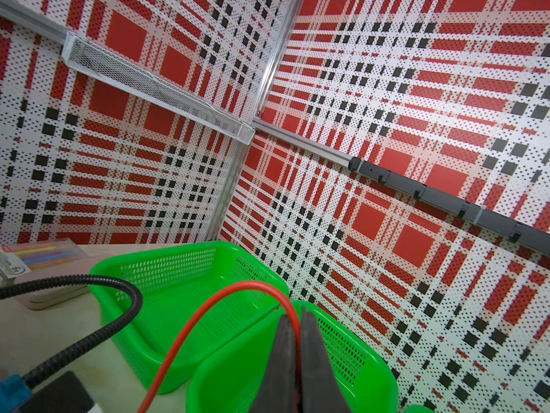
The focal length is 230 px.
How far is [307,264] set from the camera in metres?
0.693

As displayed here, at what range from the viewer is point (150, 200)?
0.764m

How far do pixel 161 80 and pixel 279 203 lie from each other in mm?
450

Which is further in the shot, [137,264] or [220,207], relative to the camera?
[220,207]

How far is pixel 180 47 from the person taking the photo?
2.098 ft

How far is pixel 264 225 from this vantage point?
0.814m

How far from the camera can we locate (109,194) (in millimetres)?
686

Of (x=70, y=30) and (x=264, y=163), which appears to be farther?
(x=264, y=163)

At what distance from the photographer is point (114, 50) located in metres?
0.563

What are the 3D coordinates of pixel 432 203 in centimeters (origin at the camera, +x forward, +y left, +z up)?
(44.2, -32.3, 0.5)

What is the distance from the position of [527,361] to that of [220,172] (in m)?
0.909

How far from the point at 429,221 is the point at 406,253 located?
0.280 ft

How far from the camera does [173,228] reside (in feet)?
2.807

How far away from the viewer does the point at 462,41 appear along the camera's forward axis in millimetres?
457

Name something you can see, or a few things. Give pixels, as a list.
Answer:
- red cable [197, 315]

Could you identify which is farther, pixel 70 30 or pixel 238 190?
pixel 238 190

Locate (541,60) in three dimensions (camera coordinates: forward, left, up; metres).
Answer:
(0.372, -0.489, 0.251)

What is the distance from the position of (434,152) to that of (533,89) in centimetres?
18.3
